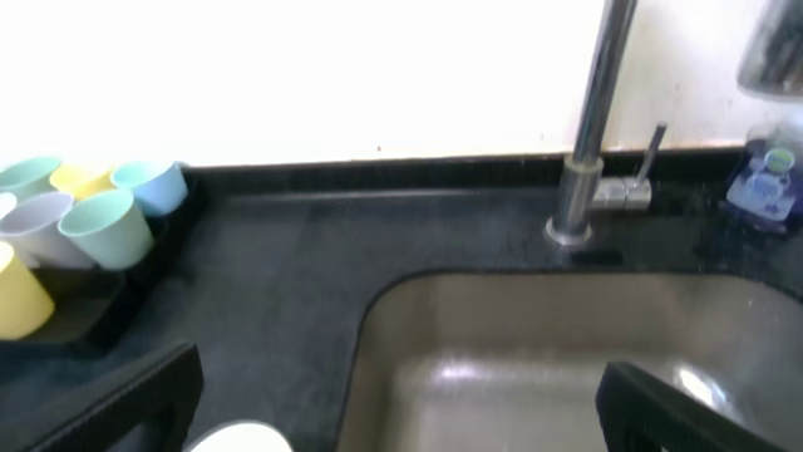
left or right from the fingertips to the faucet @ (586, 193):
right
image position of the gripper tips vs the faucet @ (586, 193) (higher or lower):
lower
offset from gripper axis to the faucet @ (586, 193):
187 mm to the right; 95 mm down
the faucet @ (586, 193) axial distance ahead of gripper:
322 mm
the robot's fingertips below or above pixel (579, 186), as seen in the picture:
below
